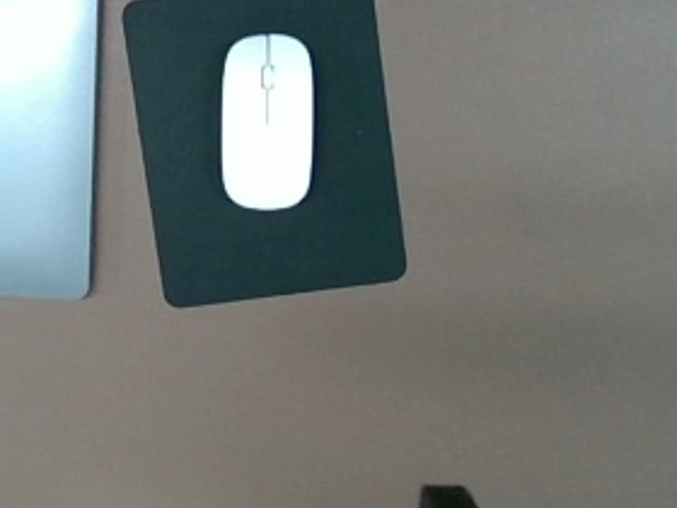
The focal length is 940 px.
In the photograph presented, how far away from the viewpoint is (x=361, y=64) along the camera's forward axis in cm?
61.3

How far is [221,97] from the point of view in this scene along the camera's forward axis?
608mm

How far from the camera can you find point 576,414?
0.673 metres

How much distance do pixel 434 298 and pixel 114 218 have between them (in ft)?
0.725

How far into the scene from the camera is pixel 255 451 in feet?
2.161

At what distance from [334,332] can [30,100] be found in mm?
256

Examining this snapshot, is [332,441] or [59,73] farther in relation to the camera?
[332,441]

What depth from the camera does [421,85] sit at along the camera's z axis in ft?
2.036

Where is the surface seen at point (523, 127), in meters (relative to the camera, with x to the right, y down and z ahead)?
(0.119, -0.084, 0.632)

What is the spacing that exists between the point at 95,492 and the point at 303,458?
0.485 feet

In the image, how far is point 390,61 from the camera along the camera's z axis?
616 mm

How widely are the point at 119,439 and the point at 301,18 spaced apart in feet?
1.027

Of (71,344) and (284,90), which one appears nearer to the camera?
(284,90)

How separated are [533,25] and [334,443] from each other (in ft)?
1.015

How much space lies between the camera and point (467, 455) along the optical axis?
672mm

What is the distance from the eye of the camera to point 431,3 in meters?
0.611

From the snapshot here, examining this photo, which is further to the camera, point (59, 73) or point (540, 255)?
point (540, 255)

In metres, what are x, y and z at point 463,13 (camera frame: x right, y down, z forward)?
(0.079, -0.156, 0.614)

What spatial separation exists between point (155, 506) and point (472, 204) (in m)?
0.302

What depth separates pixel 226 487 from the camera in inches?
26.07

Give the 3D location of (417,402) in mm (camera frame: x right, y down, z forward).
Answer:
(51, 100, 662)
